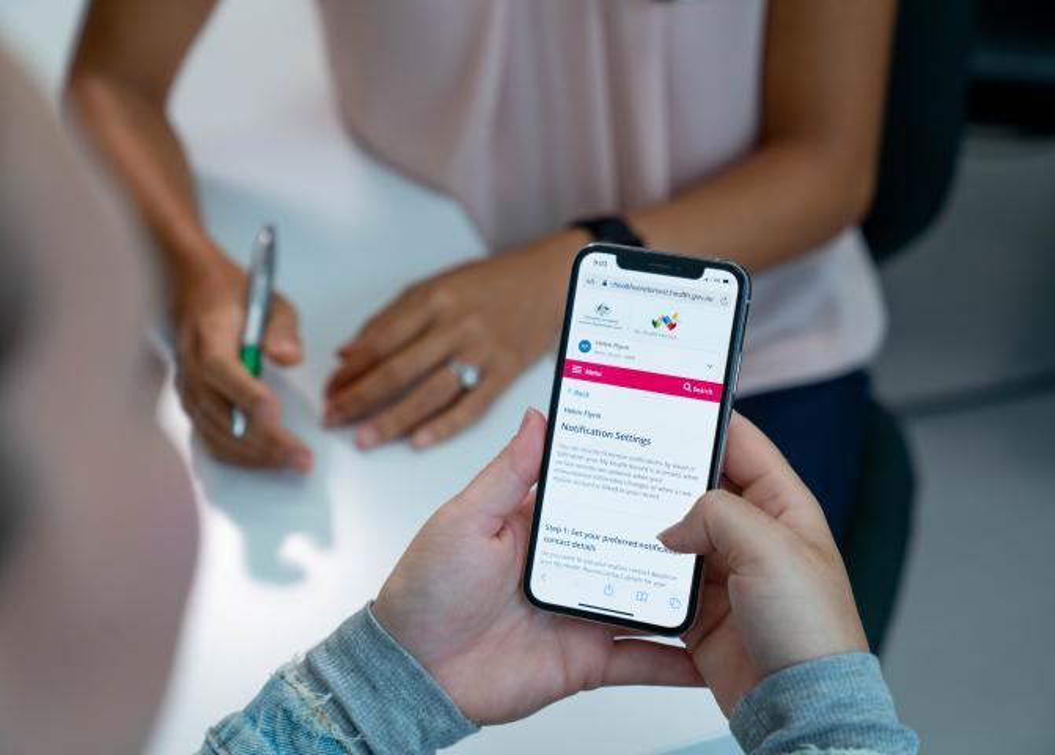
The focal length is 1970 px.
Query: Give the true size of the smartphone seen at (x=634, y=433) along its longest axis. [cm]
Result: The actual length of the smartphone seen at (x=634, y=433) is close to 15.2 cm.
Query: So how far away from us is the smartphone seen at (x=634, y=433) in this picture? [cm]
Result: The camera sees the smartphone seen at (x=634, y=433) at a depth of 80.4 cm.
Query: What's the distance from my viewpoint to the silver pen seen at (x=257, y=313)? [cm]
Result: The image puts the silver pen seen at (x=257, y=313) at a depth of 97.8 cm.
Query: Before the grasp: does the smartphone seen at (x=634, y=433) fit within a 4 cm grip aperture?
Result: No.
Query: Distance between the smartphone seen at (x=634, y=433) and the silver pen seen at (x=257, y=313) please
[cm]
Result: From the smartphone seen at (x=634, y=433) to the silver pen seen at (x=257, y=313) it is 25.5 cm.
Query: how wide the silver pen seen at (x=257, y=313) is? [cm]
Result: In reality, the silver pen seen at (x=257, y=313) is 1.1 cm wide.
